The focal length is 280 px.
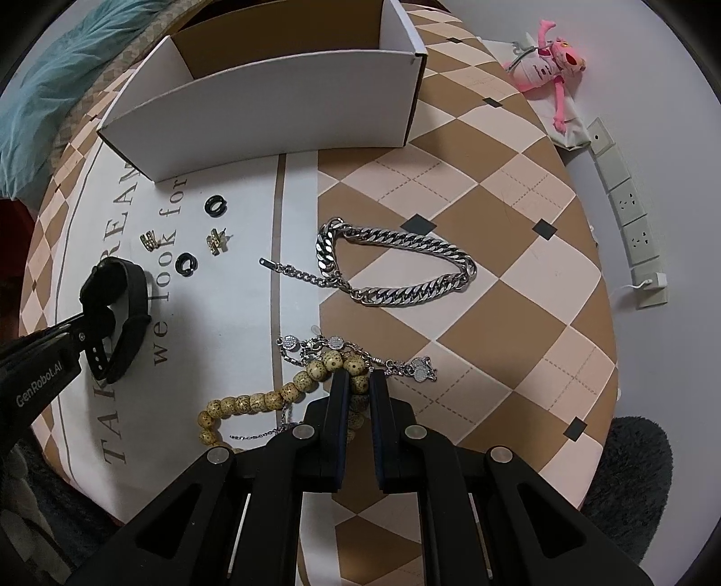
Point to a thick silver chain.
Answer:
[400,266]

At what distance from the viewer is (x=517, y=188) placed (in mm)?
146

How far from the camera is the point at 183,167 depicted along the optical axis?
5.58 inches

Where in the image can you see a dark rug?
(631, 473)

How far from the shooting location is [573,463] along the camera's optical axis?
105mm

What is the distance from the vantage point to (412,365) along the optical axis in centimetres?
13.0

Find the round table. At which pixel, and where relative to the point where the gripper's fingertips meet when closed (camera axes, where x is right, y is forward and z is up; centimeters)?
[495,225], offset (7.8, 1.3, 8.4)

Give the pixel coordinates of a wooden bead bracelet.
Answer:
(270, 398)

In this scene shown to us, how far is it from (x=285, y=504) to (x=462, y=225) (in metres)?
0.15

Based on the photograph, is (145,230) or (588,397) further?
(145,230)

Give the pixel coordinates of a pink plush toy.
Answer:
[547,59]

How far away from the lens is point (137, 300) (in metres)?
0.12

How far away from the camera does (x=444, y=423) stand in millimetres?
124

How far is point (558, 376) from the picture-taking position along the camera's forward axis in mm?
120

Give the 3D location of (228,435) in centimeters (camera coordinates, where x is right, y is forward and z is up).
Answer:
(-6.9, 12.4, -6.8)

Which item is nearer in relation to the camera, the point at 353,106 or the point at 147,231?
the point at 353,106

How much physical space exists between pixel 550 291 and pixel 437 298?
0.233ft

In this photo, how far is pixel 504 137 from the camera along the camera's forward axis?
15.3 cm

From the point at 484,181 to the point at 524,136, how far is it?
71mm

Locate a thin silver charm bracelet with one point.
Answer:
[342,349]

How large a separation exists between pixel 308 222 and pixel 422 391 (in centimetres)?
10.4

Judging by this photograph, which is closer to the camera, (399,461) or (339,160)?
(399,461)

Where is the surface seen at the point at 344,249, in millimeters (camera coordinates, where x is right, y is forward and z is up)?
(-7, 140, 29)
